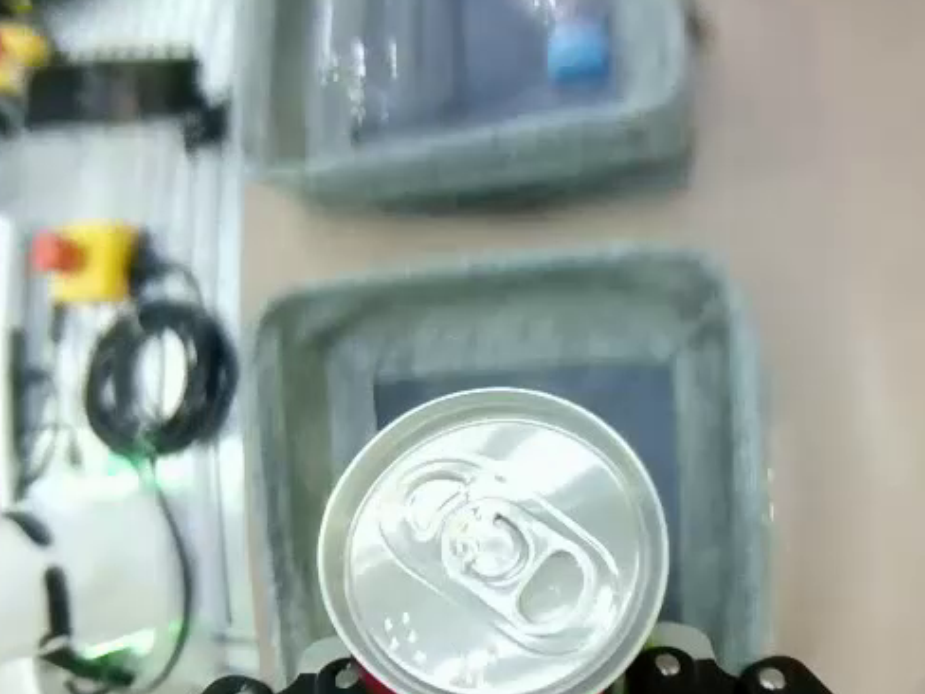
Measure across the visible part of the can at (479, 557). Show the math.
Actual size: about 5.3 cm
Opposite edges: (319, 557), (668, 557)
Apparent size = 668 - 319 = 349 px
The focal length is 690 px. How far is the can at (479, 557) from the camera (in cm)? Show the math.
Depth = focal length * actual size / apparent size = 690 * 5.3 / 349 = 10.5 cm
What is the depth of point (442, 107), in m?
0.37
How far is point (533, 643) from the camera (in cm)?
9.5
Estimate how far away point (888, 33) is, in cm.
31.6
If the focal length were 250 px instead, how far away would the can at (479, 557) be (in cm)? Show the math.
Depth = focal length * actual size / apparent size = 250 * 5.3 / 349 = 3.8 cm
